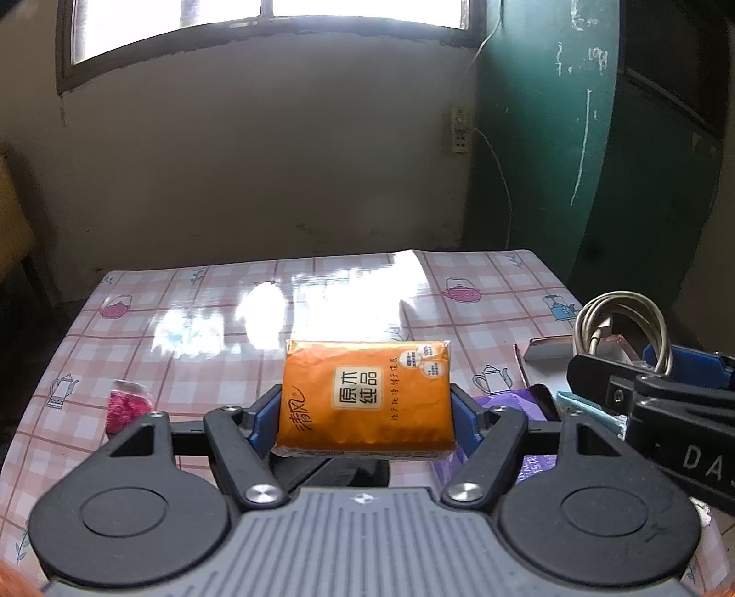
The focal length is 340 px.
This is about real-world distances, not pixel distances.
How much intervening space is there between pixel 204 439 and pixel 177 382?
13.39 inches

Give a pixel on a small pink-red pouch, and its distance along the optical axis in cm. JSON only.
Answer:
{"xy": [127, 407], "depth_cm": 26.7}

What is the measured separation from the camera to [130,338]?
0.421 meters

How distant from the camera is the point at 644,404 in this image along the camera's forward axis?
7.0cm

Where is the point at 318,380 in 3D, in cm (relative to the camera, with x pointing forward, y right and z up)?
(13.0, -1.9, -2.6)

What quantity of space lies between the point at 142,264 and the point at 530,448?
1.294 m

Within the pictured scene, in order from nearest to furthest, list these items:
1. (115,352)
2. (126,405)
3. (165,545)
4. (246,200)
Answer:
(165,545)
(126,405)
(115,352)
(246,200)

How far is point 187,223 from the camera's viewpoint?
1.007 meters

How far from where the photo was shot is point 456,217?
1.257m

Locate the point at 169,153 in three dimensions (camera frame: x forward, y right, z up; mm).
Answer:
(851, -615, 500)

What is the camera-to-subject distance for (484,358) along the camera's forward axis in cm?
42.1

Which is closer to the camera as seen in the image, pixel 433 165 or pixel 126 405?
pixel 126 405

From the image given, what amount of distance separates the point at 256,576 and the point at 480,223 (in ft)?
4.108

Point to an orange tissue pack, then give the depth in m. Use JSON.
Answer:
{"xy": [368, 397], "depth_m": 0.126}

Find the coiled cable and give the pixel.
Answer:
(620, 326)

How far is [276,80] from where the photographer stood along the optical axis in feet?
2.682

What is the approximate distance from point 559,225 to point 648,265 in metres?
0.405

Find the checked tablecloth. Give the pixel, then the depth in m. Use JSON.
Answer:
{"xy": [207, 312], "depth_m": 0.473}

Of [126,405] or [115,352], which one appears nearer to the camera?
[126,405]

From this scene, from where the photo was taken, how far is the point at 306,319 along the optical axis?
0.469 m

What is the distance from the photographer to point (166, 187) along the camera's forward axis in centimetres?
91.0
